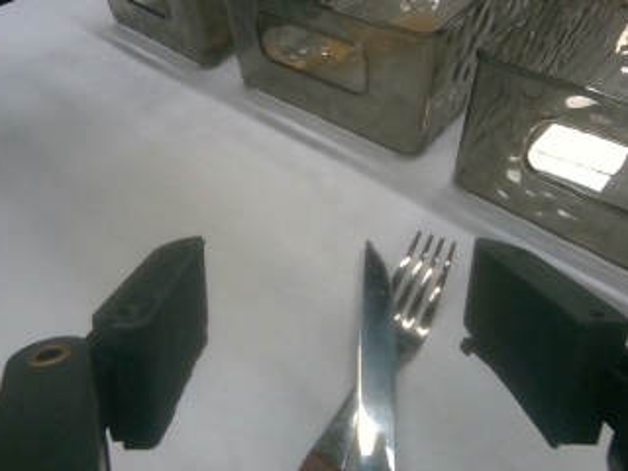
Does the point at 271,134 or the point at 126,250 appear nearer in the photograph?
the point at 126,250

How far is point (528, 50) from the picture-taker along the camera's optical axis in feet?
0.734

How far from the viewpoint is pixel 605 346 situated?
70 millimetres

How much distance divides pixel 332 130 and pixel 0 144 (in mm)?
237

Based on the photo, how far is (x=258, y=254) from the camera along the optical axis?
0.219 m

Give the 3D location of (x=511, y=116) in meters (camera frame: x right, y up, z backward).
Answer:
(0.085, 0.051, -0.187)

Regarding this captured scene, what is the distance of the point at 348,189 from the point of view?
0.797ft

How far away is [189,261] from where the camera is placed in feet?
0.280

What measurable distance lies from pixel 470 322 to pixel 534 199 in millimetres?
128

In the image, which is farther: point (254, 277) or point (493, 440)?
point (254, 277)

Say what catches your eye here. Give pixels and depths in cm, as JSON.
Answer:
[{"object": "knife", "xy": [373, 332], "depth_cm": 18.2}]

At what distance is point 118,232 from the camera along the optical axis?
0.236 m

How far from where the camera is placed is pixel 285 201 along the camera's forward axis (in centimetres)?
24.1

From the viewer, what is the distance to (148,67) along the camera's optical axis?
0.342m

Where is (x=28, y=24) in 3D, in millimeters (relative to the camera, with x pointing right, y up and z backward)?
(-283, 209, -408)

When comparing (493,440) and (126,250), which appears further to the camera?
(126,250)

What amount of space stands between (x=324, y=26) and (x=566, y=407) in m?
0.209

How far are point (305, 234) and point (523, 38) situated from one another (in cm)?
14.4
